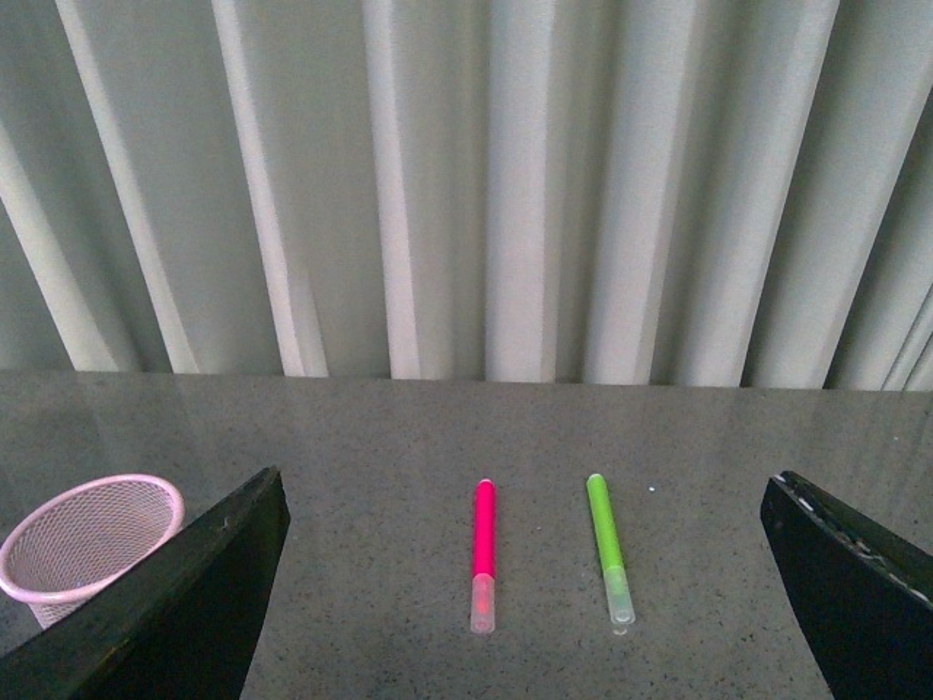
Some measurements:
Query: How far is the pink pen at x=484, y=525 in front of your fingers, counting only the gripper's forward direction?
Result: Roughly 0.241 metres.
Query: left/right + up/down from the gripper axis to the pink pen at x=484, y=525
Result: Right 0.004 metres, then down 0.262 metres.
